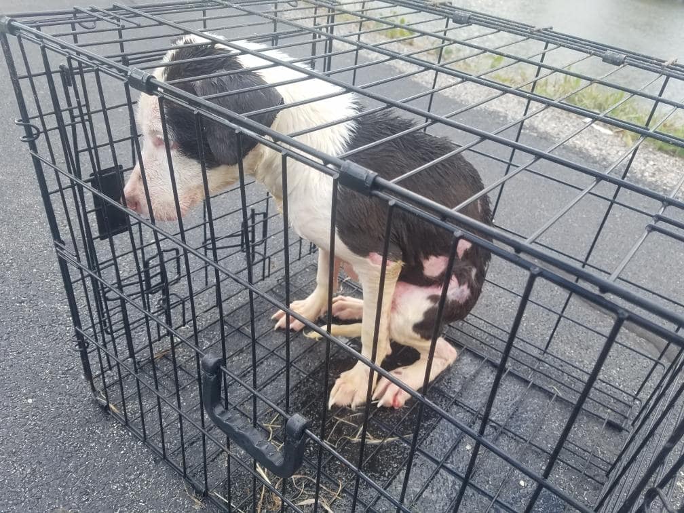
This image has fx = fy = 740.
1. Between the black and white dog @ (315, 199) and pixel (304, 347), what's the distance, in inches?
Around 10.9 inches, point to point.
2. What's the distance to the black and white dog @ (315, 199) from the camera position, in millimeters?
It's about 850 millimeters away.
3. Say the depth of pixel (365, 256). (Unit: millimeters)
The camera is 856 millimeters from pixel (365, 256).
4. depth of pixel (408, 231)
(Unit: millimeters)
Pixel (408, 231) sits about 868 millimeters away.
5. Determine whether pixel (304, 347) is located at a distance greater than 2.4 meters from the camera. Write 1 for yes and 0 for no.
0
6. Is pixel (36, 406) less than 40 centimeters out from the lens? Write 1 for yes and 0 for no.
0
